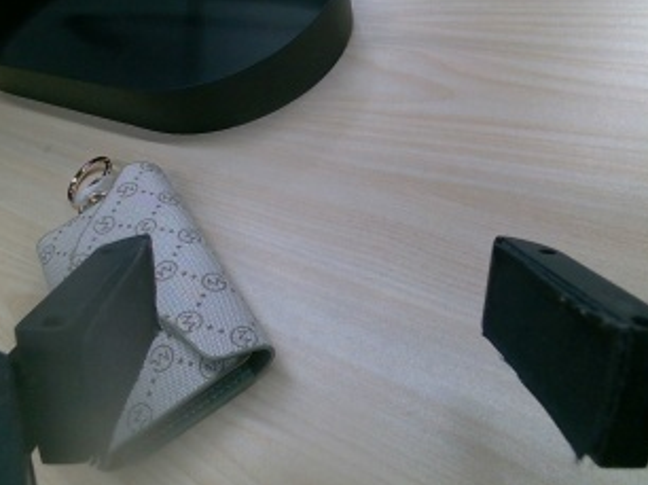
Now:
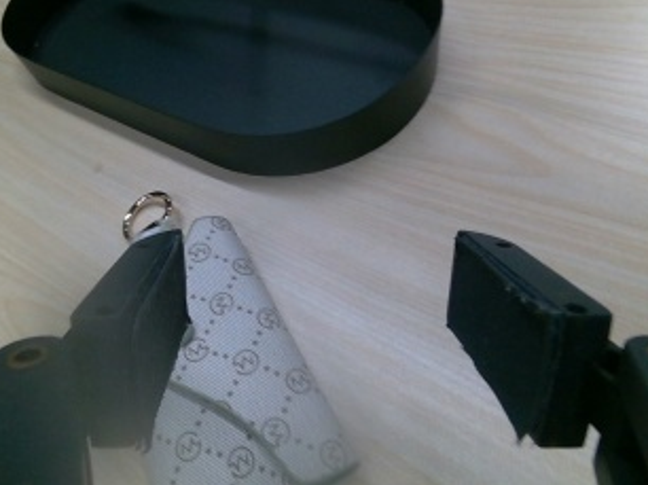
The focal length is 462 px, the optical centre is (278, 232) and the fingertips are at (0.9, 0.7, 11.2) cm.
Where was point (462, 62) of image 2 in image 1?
[376, 18]
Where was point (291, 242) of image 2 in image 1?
[221, 183]
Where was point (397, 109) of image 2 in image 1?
[314, 53]
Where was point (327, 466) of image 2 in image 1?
[236, 345]
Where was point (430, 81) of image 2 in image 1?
[347, 34]
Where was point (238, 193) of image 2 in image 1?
[173, 151]
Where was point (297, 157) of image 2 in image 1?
[225, 108]
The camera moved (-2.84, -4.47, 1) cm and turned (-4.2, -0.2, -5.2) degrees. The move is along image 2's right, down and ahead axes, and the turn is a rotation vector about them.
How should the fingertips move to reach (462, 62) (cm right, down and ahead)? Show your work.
In image 1: (376, 18)
Lens distortion: small
Corrected for the turn = (376, 18) rotated by (4.2, 0.2, 5.2) degrees = (403, -14)
Disparity in y = -14 - 62 = -76 px
Pixels from centre = -14 - 232 = -246 px
Depth = (focal length * move down - pixels from centre * move ahead) / disparity = (462 * (-4.47) - (-246) * 1) / (-76) = (-2065.14 - (-246)) / (-76) = -1819.14 / (-76) = 23.9 cm
Right of the camera = (x - centre x) * depth / focal length = (462 - 278) * 23.9 / 462 = 9.5 cm
Down from the camera = (y - centre y) * depth / focal length = (62 - 232) * 23.9 / 462 = -8.8 cm
Offset = (right, down, depth) - fingertips = (9.5, -8.8, 23.9) - (0.9, 0.7, 11.2) = (8.6, -9.5, 12.7) cm
Would the fingertips close on that exact spot? no
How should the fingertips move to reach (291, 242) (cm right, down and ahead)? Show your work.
In image 1: (221, 183)
Lens distortion: small
Corrected for the turn = (221, 183) rotated by (4.2, 0.2, 5.2) degrees = (228, 144)
Disparity in y = 144 - 242 = -98 px
Pixels from centre = 144 - 232 = -88 px
Depth = (focal length * move down - pixels from centre * move ahead) / disparity = (462 * (-4.47) - (-88) * 1) / (-98) = (-2065.14 - (-88)) / (-98) = -1977.14 / (-98) = 20.2 cm
Right of the camera = (x - centre x) * depth / focal length = (291 - 278) * 20.2 / 462 = 0.6 cm
Down from the camera = (y - centre y) * depth / focal length = (242 - 232) * 20.2 / 462 = 0.4 cm
Offset = (right, down, depth) - fingertips = (0.6, 0.4, 20.2) - (0.9, 0.7, 11.2) = (-0.3, -0.3, 9.0) cm
Would the fingertips close on that exact spot? no
